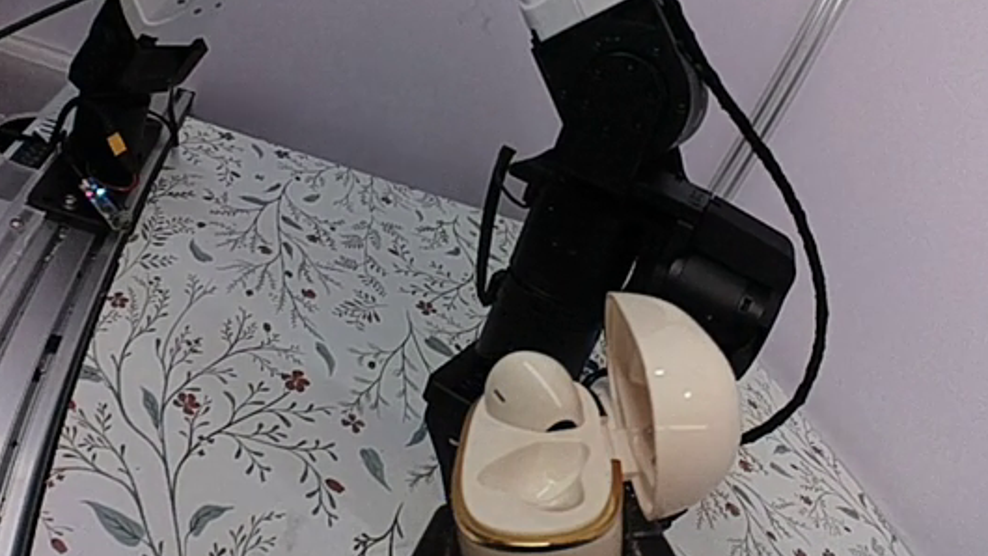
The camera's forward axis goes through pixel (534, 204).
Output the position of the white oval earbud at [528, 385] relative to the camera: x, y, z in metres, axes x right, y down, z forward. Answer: (-0.001, 0.027, 0.093)
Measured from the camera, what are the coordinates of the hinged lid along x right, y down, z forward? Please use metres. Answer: (0.019, 0.024, 0.080)
